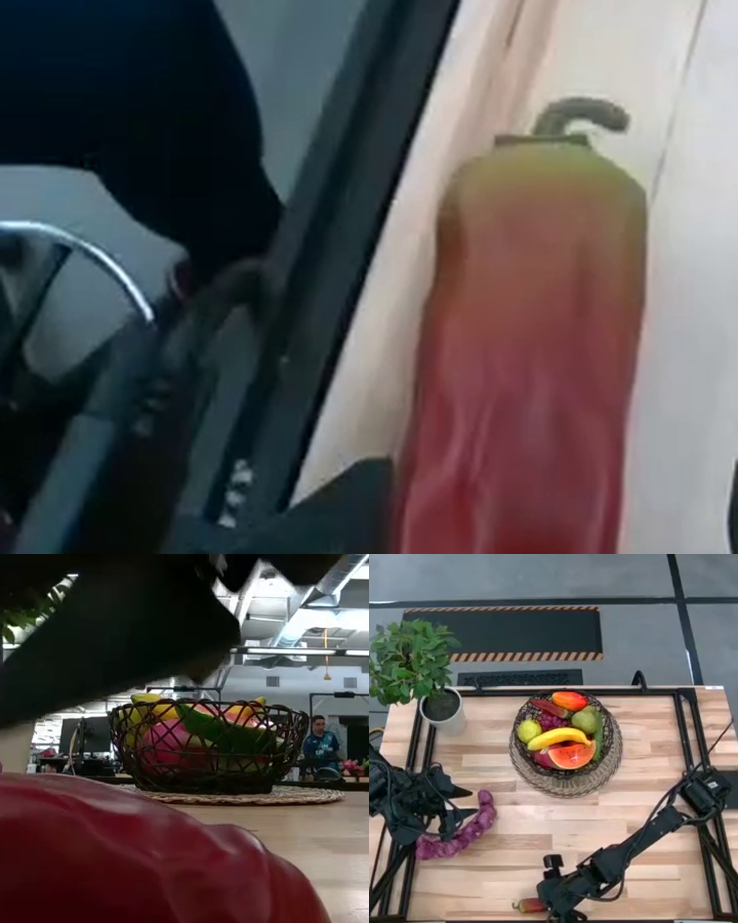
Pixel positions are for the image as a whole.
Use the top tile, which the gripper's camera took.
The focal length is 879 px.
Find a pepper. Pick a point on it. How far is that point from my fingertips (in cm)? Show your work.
Where the fingertips would meet: at (564, 494), depth ≈ 10.9 cm
Pepper: at (515, 490), depth ≈ 12.3 cm
Ahead = object depth − fingertip depth = 12.3 − 10.9 = 1.4 cm
Right of the fingertips ≈ -0.6 cm
Down from the fingertips ≈ 0.2 cm
Straight-line distance = √(ahead² + right² + down²) = √(1.4² + (-0.6)² + 0.2²) = 1.5 cm
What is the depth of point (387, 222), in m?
0.176
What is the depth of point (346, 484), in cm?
9.5
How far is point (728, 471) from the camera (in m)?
0.147
